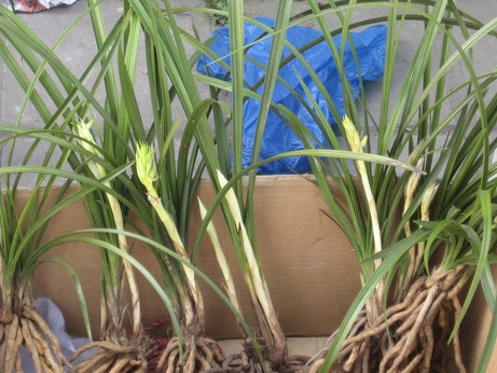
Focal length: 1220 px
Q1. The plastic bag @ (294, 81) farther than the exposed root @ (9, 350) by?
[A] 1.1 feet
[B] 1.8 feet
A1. [B] 1.8 feet

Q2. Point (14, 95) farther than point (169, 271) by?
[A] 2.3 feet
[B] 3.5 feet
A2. [A] 2.3 feet

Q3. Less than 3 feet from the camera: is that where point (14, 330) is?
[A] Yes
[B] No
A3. [B] No

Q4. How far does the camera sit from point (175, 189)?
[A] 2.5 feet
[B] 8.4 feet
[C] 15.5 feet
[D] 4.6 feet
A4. [D] 4.6 feet

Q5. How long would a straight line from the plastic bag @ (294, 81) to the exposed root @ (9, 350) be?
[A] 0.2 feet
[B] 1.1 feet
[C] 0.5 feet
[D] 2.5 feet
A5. [D] 2.5 feet

